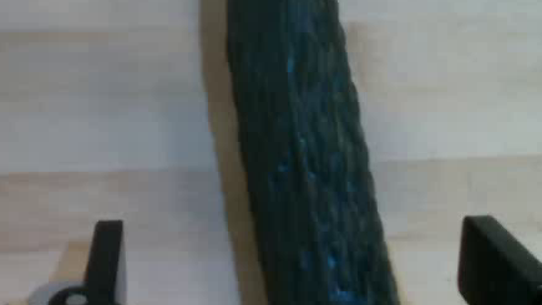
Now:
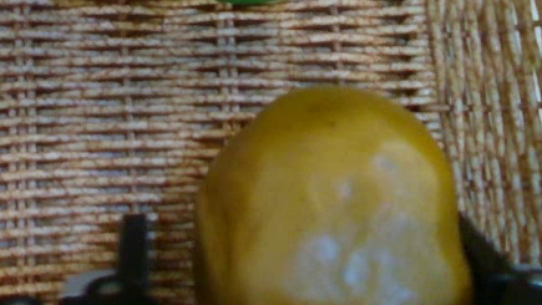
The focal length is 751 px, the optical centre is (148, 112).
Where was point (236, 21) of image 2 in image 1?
out of view
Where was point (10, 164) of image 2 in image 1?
out of view
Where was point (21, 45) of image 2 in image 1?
out of view
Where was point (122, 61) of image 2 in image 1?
out of view
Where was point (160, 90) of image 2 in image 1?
out of view
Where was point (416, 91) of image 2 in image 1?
out of view
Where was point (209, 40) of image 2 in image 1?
out of view
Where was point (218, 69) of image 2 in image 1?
out of view
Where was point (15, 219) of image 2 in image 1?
out of view
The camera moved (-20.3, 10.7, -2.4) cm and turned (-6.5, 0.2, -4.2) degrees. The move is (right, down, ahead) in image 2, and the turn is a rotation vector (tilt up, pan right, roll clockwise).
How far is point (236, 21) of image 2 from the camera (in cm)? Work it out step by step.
Same point in image 1: out of view, so can't triangulate
Depth ≈ 22.4 cm
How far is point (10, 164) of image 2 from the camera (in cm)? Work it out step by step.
Same point in image 1: out of view, so can't triangulate
Depth ≈ 21.1 cm
